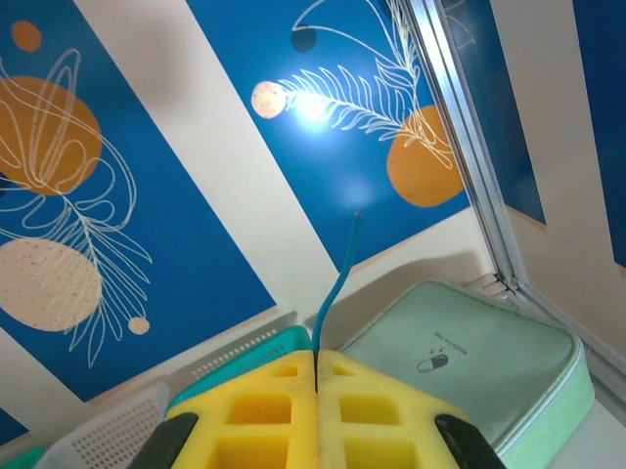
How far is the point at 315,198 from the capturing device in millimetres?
615

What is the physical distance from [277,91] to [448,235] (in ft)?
1.23

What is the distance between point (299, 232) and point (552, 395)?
39.9 cm

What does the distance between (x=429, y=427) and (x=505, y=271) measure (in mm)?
697

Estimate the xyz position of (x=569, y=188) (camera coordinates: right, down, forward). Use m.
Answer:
(0.293, -0.053, 0.432)

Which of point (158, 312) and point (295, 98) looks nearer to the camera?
point (295, 98)

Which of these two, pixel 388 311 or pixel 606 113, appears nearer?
pixel 606 113

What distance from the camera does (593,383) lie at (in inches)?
18.14

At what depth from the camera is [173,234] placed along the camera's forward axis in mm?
612

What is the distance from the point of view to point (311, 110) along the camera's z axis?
1.843 ft

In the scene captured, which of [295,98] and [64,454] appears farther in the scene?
[64,454]

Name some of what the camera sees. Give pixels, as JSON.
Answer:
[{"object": "thin blue cable", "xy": [337, 283]}]

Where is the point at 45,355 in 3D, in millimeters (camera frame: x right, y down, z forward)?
(-467, 212, 669)

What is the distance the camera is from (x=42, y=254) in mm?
599

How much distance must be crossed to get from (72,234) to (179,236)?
0.16m

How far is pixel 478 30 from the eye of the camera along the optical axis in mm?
448

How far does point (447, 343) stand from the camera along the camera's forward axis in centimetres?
48.8

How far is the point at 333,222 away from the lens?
635 mm
